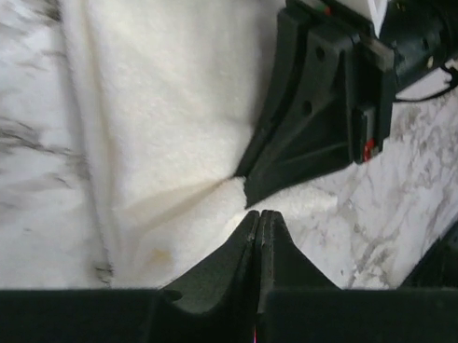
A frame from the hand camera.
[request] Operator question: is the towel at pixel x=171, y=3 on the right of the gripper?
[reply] no
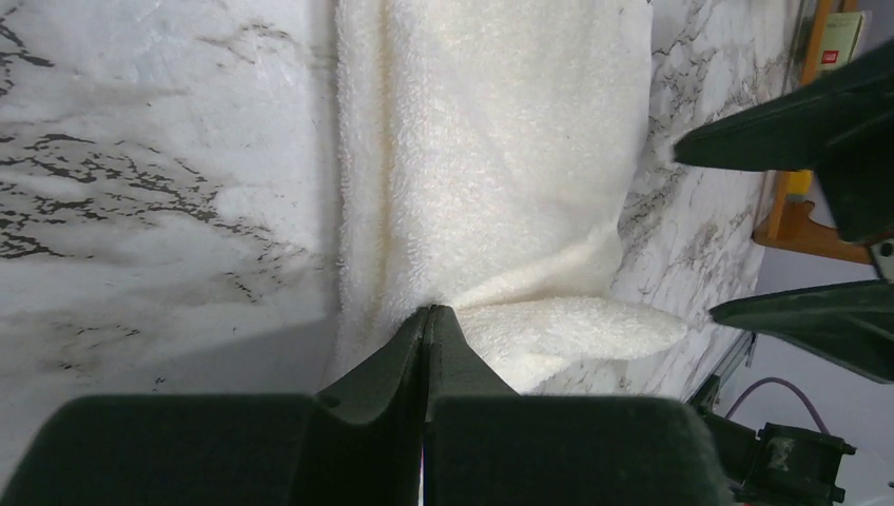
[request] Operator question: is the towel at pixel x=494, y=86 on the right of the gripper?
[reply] yes
